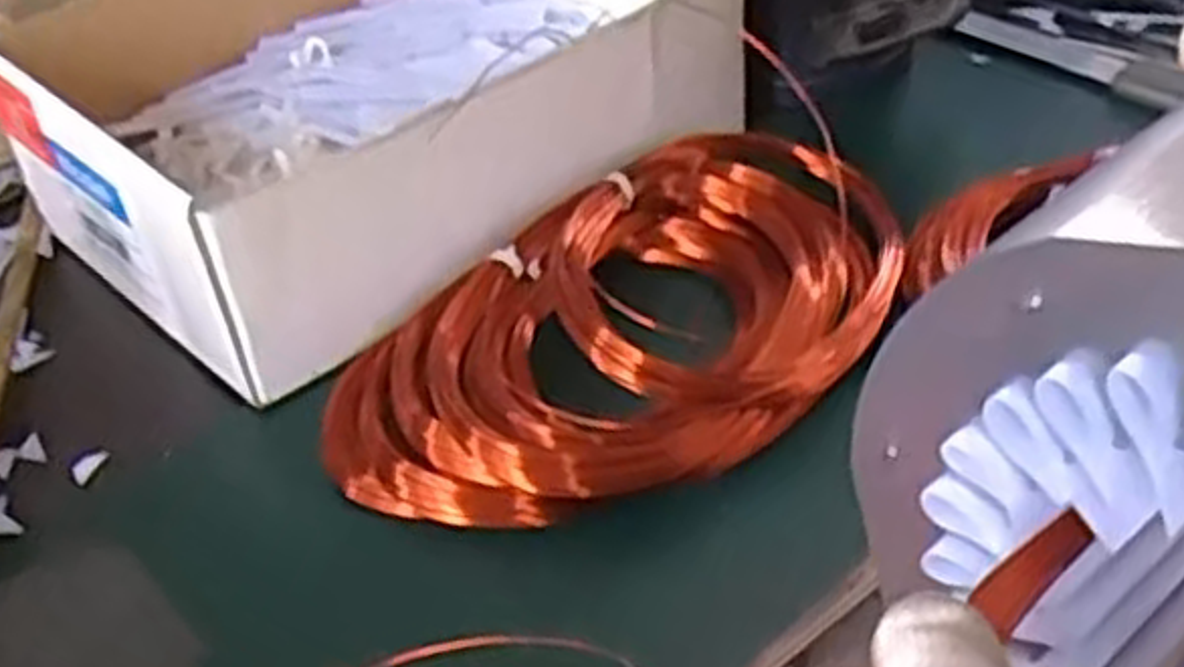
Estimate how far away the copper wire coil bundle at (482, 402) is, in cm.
46.0
